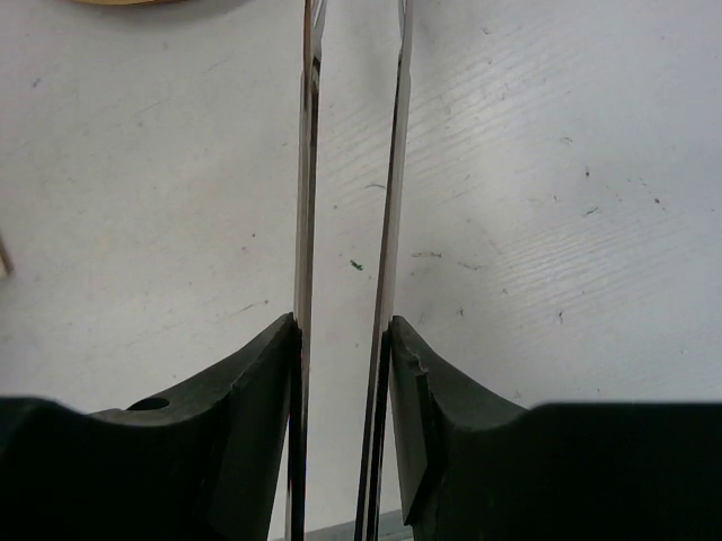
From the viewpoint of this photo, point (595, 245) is 221 mm away.
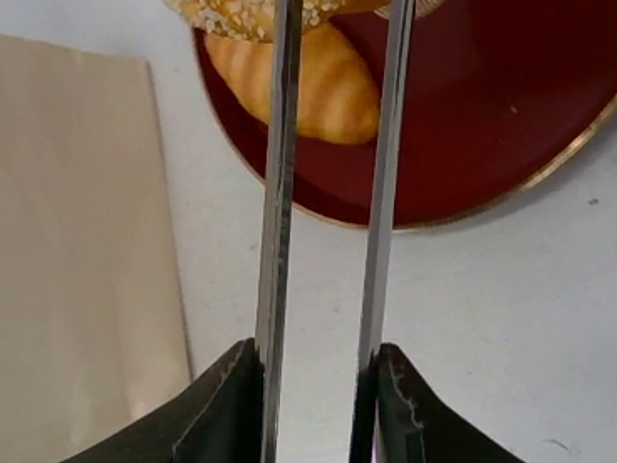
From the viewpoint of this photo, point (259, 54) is 369 mm away.
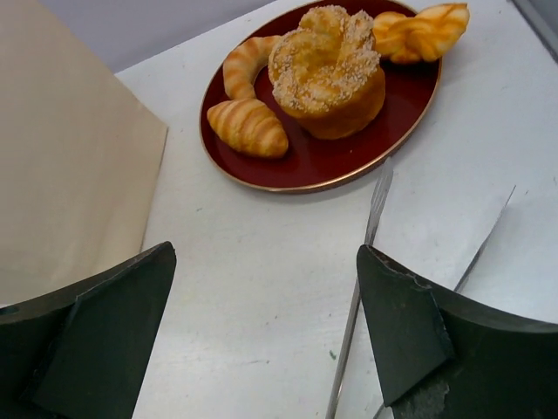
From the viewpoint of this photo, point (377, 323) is 121 mm away.
